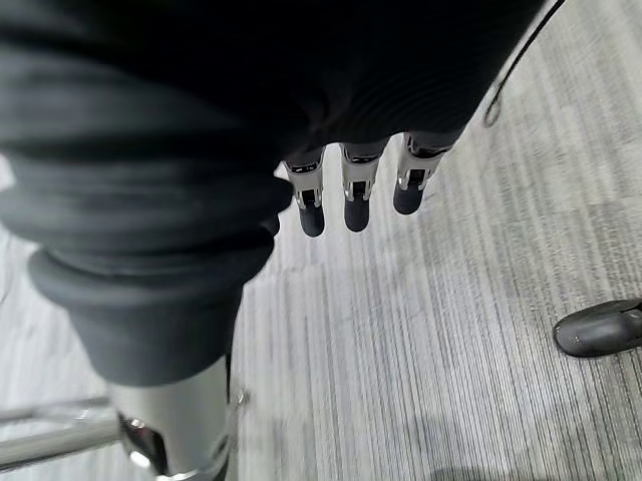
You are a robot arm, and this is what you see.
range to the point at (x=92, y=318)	64 millimetres
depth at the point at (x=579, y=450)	451 millimetres
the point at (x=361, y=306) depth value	615 millimetres
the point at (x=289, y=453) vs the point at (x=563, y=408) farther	the point at (x=289, y=453)
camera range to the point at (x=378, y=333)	592 millimetres
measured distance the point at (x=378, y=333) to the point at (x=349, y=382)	109 millimetres
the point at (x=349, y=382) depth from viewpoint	596 millimetres
